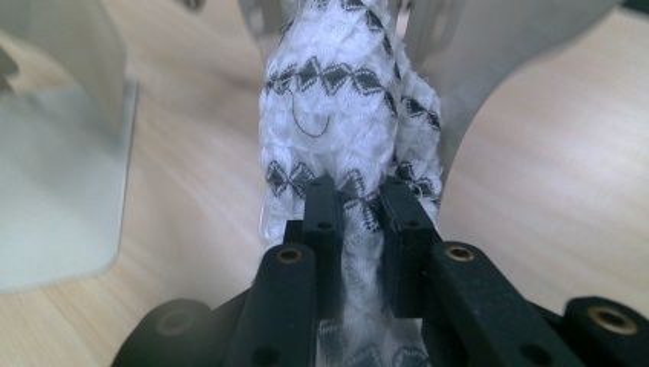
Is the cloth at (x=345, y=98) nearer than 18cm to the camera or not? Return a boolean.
true
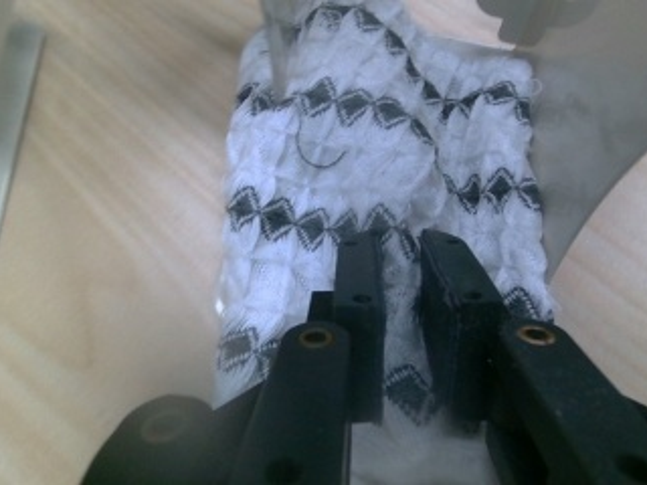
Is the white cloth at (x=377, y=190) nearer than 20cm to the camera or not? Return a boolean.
true
